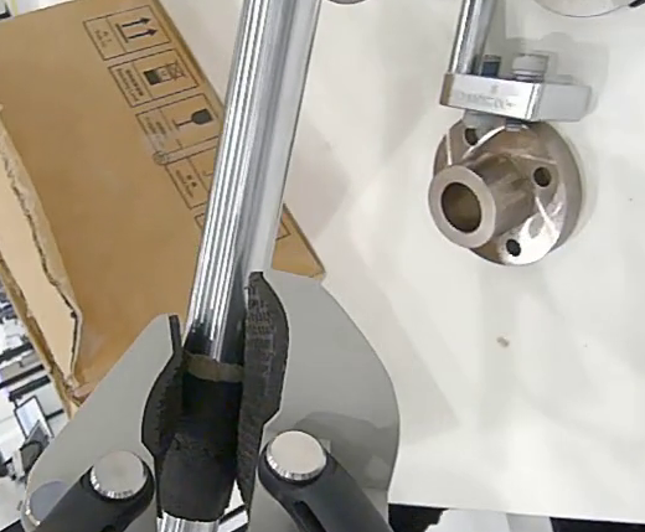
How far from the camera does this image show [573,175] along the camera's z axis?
19.6 centimetres

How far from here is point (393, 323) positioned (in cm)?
31.0

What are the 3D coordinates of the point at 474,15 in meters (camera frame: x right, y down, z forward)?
(0.046, -0.079, 0.196)

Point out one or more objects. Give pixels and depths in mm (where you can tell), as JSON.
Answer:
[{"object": "long polished steel rod", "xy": [258, 102]}, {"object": "pin", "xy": [509, 91], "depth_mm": 183}]

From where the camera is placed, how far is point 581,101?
7.26 inches

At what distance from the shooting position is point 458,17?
21.3 centimetres

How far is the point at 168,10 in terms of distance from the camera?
1.195ft

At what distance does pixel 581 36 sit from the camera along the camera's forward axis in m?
0.182

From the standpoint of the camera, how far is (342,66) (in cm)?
26.9

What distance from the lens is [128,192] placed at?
30.9 centimetres

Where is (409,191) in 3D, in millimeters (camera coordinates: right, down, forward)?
(35, -32, 264)

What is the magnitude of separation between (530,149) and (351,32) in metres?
0.103
